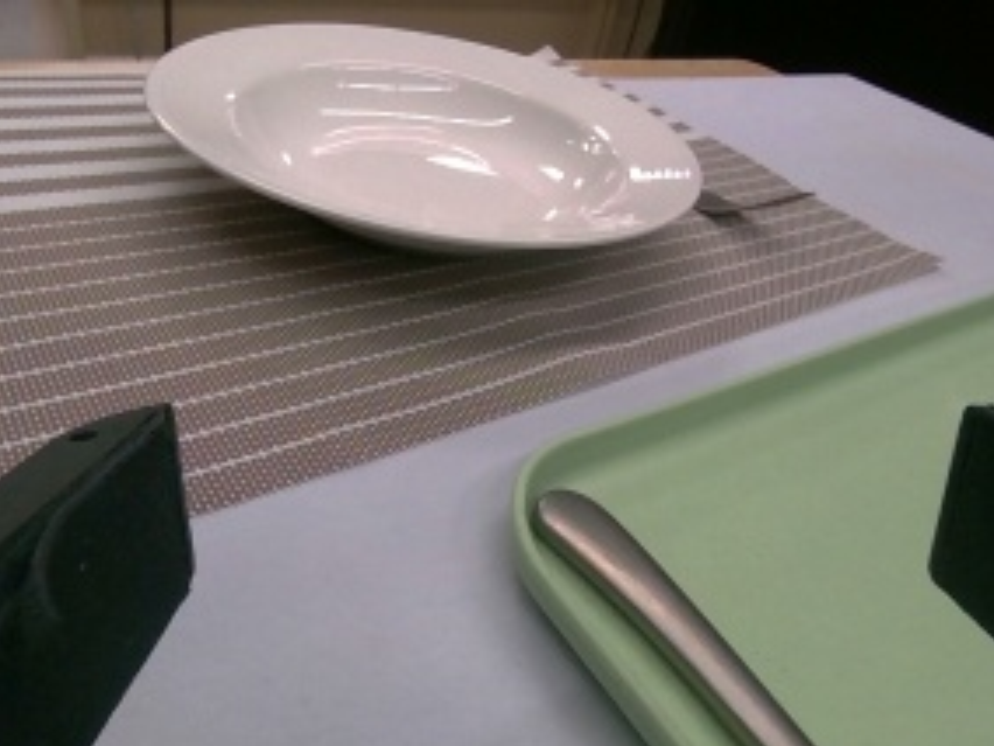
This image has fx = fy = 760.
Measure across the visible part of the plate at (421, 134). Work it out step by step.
True span: about 19.8 cm
Edge pixels: (149, 96), (698, 187)
Apparent span = sqrt((698 - 149)^2 + (187 - 96)^2) = 556 px
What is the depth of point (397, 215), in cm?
28.4
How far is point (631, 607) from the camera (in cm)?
16.4
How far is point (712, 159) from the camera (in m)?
0.421
